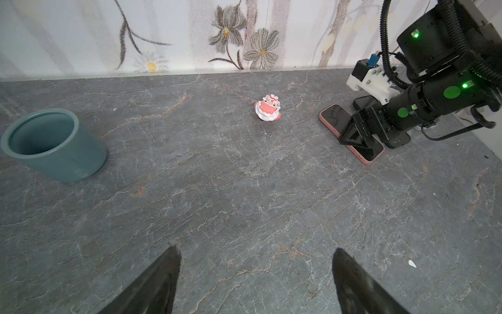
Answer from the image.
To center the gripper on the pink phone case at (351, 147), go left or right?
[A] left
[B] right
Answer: B
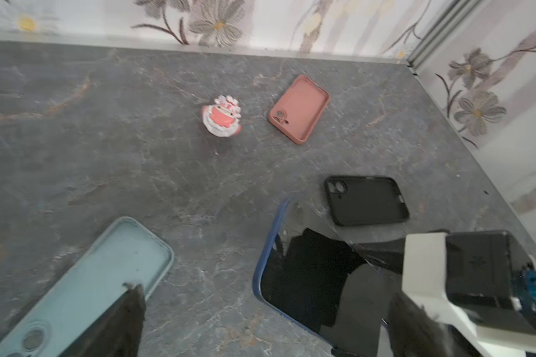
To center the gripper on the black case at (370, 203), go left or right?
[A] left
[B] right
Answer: B
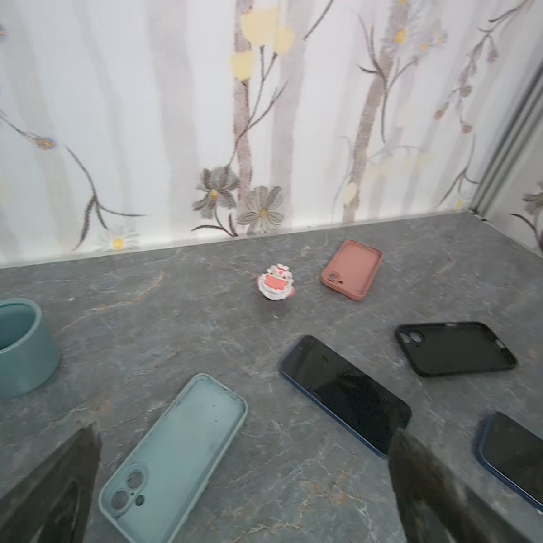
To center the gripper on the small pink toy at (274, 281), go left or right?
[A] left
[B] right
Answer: B
